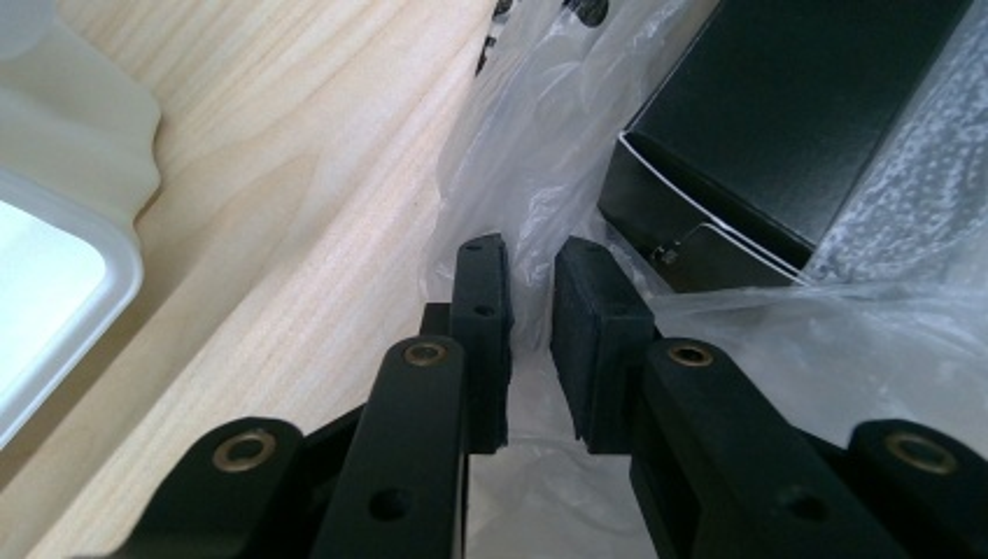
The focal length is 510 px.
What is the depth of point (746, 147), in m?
0.103
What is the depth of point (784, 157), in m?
0.102
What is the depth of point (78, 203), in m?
0.100
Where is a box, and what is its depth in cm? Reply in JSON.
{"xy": [749, 145], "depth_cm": 10.3}
